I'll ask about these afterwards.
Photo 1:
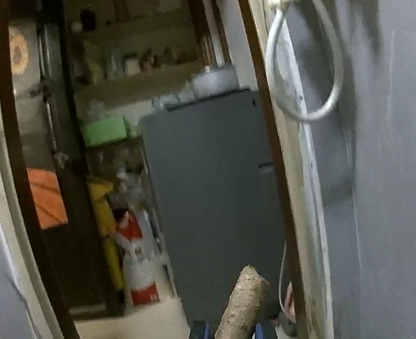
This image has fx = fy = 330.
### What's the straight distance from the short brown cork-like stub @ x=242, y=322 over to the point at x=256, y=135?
About 3.4 feet

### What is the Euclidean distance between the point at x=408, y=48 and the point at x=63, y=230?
About 5.0 feet

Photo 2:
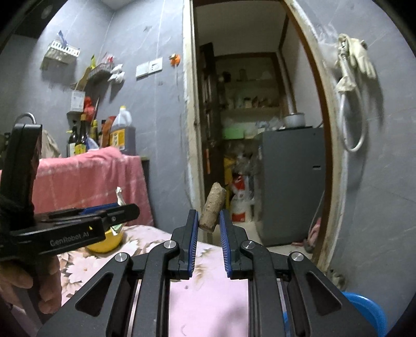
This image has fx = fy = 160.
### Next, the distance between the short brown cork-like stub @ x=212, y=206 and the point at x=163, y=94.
About 2.5 feet

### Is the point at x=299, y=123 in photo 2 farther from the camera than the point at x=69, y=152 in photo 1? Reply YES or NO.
NO

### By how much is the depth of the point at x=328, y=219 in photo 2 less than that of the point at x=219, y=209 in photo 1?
1.5 feet

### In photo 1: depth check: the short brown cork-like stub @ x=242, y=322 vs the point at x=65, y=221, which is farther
The point at x=65, y=221

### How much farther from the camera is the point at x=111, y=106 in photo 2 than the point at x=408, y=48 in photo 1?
1.1 feet

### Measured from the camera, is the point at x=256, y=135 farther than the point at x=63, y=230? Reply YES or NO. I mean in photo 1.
NO

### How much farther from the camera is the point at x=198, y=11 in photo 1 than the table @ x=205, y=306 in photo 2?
5.7 feet

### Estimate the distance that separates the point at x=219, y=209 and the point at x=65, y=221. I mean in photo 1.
About 2.7 feet

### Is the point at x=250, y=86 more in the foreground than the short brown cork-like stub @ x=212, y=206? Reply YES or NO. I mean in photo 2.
NO

